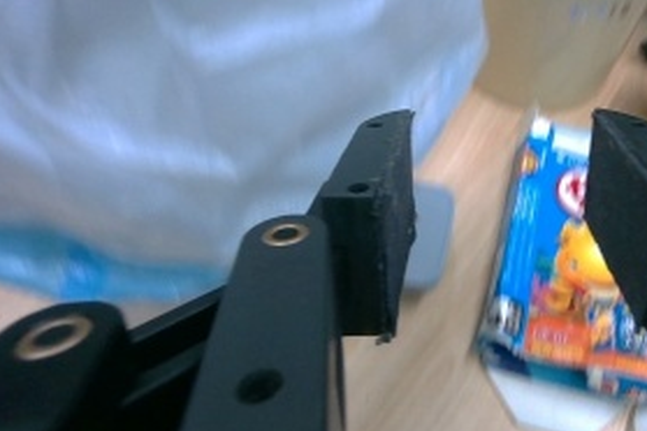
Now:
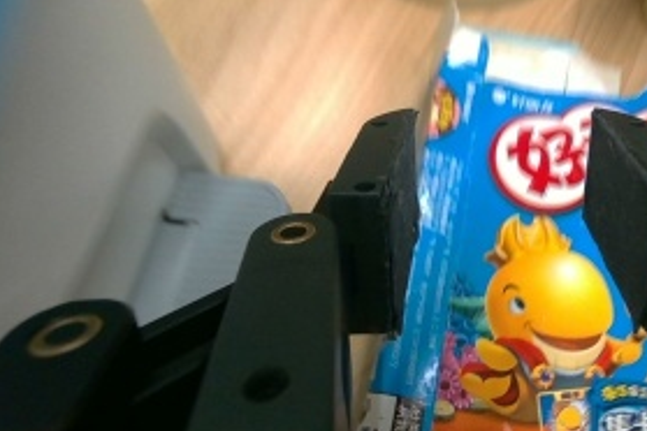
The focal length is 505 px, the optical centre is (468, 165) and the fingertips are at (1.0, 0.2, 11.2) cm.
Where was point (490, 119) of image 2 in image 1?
[555, 169]
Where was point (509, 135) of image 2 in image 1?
[566, 179]
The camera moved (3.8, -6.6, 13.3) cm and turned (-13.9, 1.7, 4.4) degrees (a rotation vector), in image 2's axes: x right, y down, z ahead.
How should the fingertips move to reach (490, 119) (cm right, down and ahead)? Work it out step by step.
In image 1: (555, 169)
Lens distortion: small
With the camera's turn undone = (555, 169) rotated by (13.9, -1.7, -4.4) degrees = (537, 38)
Parallax in y = 38 − 119 = -81 px
Pixels from centre = 38 − 165 = -127 px
Depth = (focal length × move down − pixels from centre × move ahead) / parallax = (505 × (-6.6) − (-127) × 13.3) / (-81) = (-3333 − (-1689.1)) / (-81) = -1643.9 / (-81) = 20.3 cm
Right of the camera = (x − centre x) × depth / focal length = (490 − 468) × 20.3 / 505 = 0.9 cm
Down from the camera = (y − centre y) × depth / focal length = (119 − 165) × 20.3 / 505 = -1.8 cm
Offset = (right, down, depth) − fingertips = (0.9, -1.8, 20.3) − (1.0, 0.2, 11.2) = (-0.1, -2.0, 9.1) cm
Between the fingers? no
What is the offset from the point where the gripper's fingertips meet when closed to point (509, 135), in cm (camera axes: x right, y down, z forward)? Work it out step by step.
In image 1: (566, 179)
Lens distortion: small
With the camera's turn undone = (566, 179) rotated by (13.9, -1.7, -4.4) degrees = (549, 48)
Parallax in y = 48 − 135 = -87 px
Pixels from centre = 48 − 165 = -117 px
Depth = (focal length × move down − pixels from centre × move ahead) / parallax = (505 × (-6.6) − (-117) × 13.3) / (-87) = (-3333 − (-1556.1)) / (-87) = -1776.9 / (-87) = 20.4 cm
Right of the camera = (x − centre x) × depth / focal length = (509 − 468) × 20.4 / 505 = 1.7 cm
Down from the camera = (y − centre y) × depth / focal length = (135 − 165) × 20.4 / 505 = -1.2 cm
Offset = (right, down, depth) − fingertips = (1.7, -1.2, 20.4) − (1.0, 0.2, 11.2) = (0.7, -1.4, 9.2) cm
Between the fingers? no
